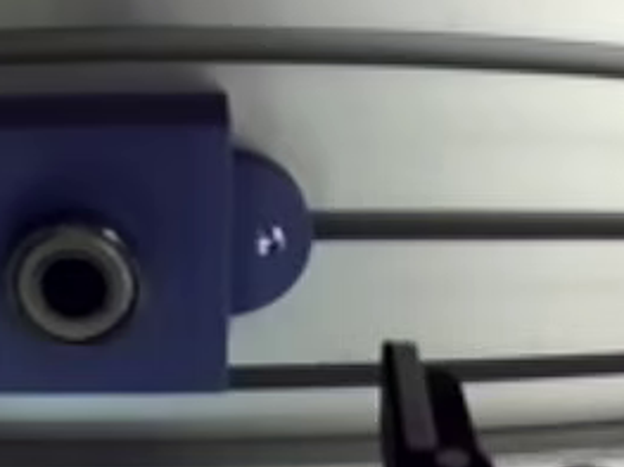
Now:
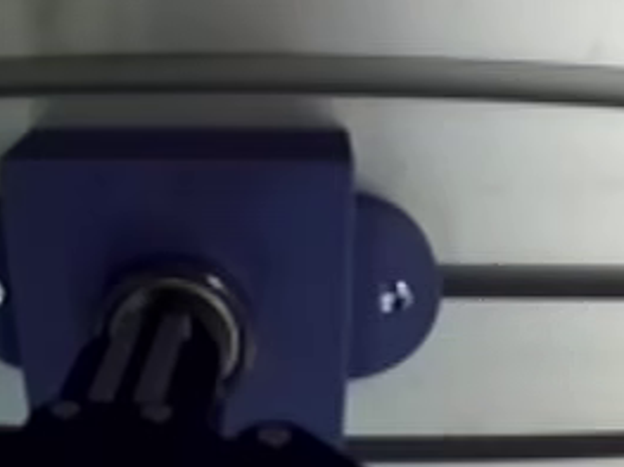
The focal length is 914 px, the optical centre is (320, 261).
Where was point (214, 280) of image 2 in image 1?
[109, 233]
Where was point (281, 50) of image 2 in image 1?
[168, 24]
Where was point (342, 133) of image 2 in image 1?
[222, 97]
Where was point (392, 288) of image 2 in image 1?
[268, 233]
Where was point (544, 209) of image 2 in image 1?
[408, 161]
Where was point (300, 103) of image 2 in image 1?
[185, 70]
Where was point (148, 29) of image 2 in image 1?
[48, 6]
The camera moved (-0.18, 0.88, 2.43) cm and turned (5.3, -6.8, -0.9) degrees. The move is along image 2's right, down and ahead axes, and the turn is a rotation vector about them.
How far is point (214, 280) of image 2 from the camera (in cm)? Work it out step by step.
Same point in image 1: (109, 233)
Lens distortion: small
Without the rotation = (109, 233) rotated by (-5.3, 6.8, 0.9) degrees = (220, 315)
Disparity in y = 315 − 280 = 35 px
Pixels from centre = 315 − 261 = 54 px
Depth = (focal length × move down − pixels from centre × move ahead) ÷ disparity = (914 × 0.88 − 54 × 2.43) ÷ 35 = (804.32 − 131.22) ÷ 35 = 673.1 ÷ 35 = 19.2 cm
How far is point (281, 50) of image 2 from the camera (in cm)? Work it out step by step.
Same point in image 1: (168, 24)
Lens distortion: too large to triangulate
Estimated depth ≈ 19.8 cm
